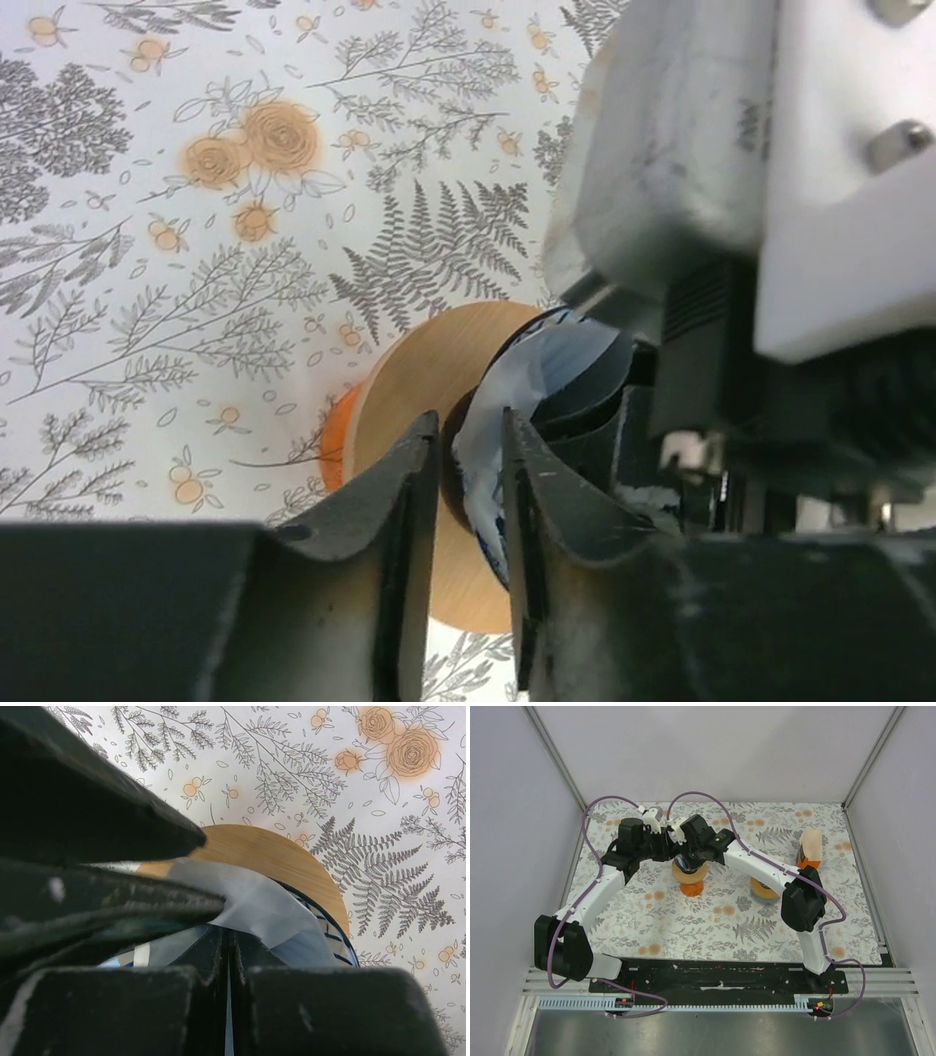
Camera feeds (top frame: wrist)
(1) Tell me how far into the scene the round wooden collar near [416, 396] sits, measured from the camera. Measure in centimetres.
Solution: Looks like 20.0 cm.
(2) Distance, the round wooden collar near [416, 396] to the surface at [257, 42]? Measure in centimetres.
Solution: The distance is about 26.2 cm.
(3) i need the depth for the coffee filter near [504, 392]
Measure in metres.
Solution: 0.163 m.
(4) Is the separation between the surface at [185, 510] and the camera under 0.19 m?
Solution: no
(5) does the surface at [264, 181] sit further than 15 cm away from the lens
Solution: yes
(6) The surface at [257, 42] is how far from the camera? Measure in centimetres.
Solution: Roughly 33.4 cm from the viewpoint.
